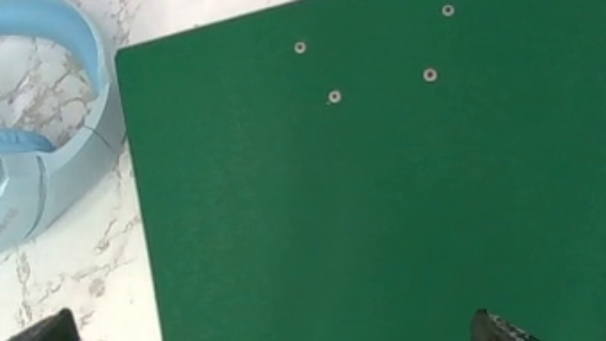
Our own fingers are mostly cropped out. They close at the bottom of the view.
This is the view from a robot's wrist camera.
How far are the gripper fingertips from the green board at (425, 201) in centimetres? Answer in JSON. -> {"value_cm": 24.6}
